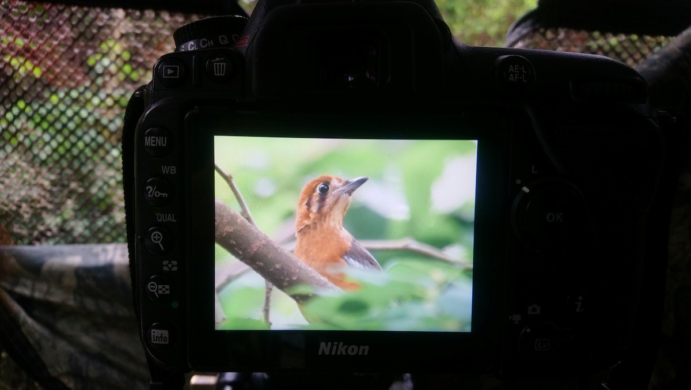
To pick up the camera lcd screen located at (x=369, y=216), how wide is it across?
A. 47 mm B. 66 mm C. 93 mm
B. 66 mm
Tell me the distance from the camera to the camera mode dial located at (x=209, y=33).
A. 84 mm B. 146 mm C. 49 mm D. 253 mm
B. 146 mm
